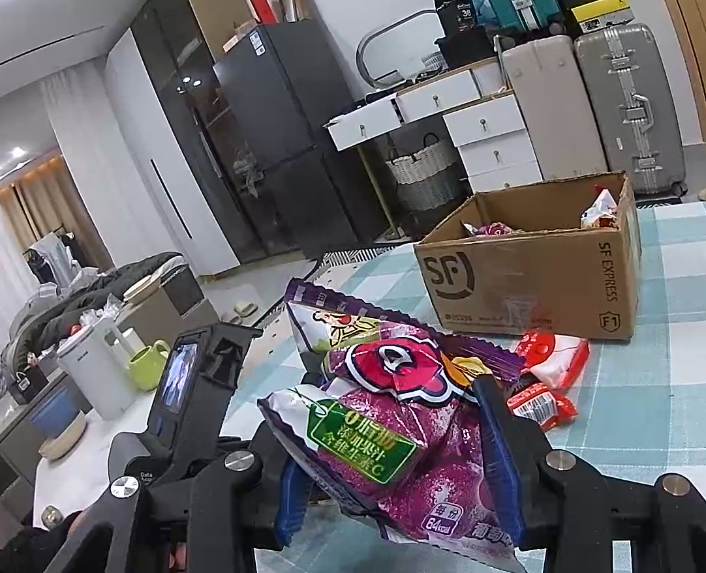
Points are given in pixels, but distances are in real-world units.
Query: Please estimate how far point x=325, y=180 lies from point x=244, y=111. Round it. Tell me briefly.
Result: roughly 0.7 m
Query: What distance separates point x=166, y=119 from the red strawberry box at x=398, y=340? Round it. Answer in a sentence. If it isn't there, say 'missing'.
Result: missing
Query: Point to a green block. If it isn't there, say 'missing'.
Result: missing
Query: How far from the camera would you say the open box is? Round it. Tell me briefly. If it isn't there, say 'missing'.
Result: 0.3 m or so.
